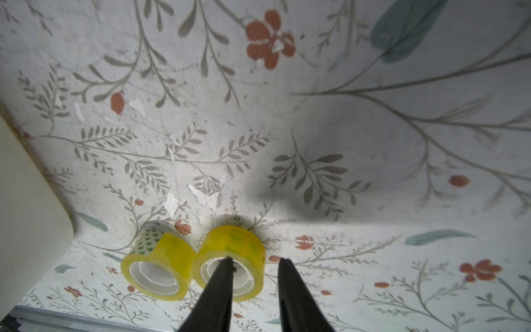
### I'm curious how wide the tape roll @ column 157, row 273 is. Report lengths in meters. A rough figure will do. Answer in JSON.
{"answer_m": 0.04}

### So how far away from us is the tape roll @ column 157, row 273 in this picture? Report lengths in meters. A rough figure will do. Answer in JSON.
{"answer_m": 0.14}

